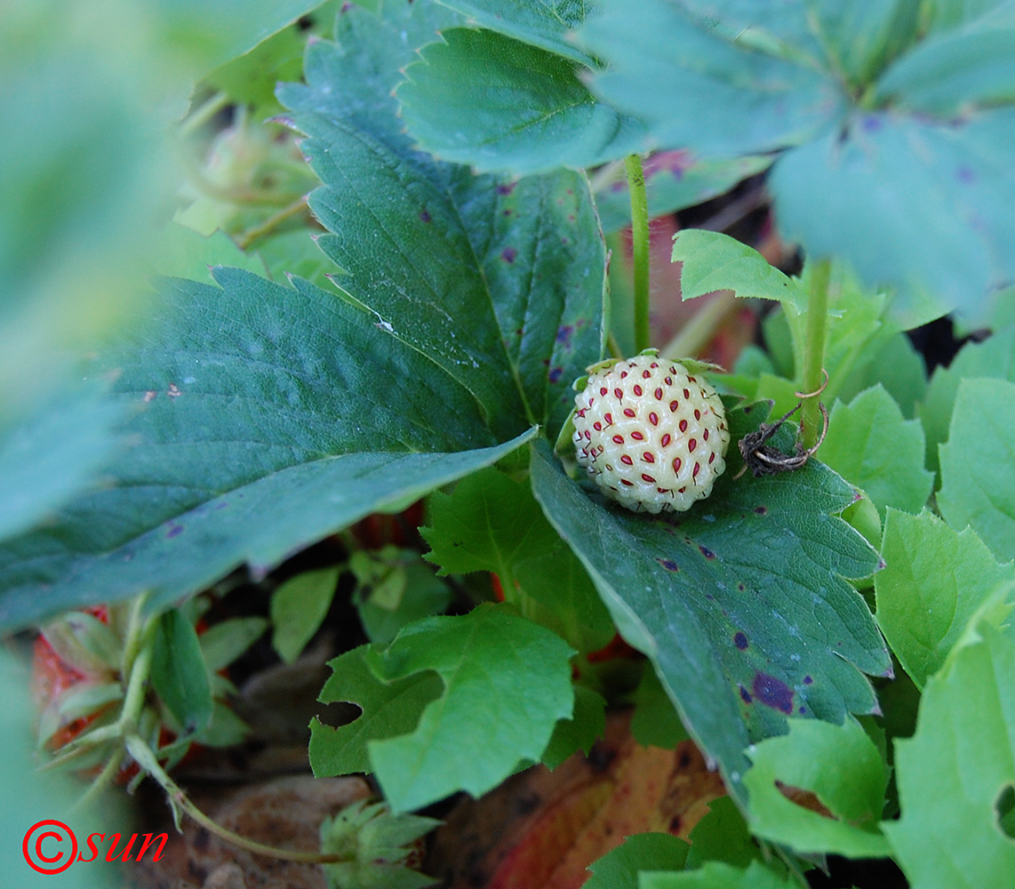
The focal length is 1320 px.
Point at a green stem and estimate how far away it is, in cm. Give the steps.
Position in the image: (211, 824)
Edge pixels: (128, 749), (335, 862)
Span in the image = sqrt((335 - 128)**2 + (862 - 749)**2) = 236 px
Actual span ~ 3.5 cm
Distance from the camera = focal length * actual span / span in the image = 1320 * 3.5 / 236 = 19.6 cm
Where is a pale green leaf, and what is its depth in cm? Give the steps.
Position in the image: (509, 108)
Edge pixels: (406, 81), (645, 142)
Span in the image = sqrt((645 - 406)**2 + (142 - 81)**2) = 247 px
Actual span ~ 3.4 cm
Distance from the camera = focal length * actual span / span in the image = 1320 * 3.4 / 247 = 18.2 cm
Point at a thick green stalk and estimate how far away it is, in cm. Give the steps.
Position in the image: (638, 250)
Edge pixels: (635, 155), (643, 347)
Span in the image = sqrt((643 - 635)**2 + (347 - 155)**2) = 192 px
Actual span ~ 3.0 cm
Distance from the camera = focal length * actual span / span in the image = 1320 * 3.0 / 192 = 20.6 cm
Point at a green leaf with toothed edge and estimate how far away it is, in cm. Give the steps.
Position in the image: (736, 596)
Edge pixels: (535, 444), (876, 705)
Span in the image = sqrt((876 - 535)**2 + (705 - 444)**2) = 429 px
Actual span ~ 5.8 cm
Distance from the camera = focal length * actual span / span in the image = 1320 * 5.8 / 429 = 17.8 cm
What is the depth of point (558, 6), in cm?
19.3
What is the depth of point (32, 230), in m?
0.13
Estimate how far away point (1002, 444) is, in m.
0.21
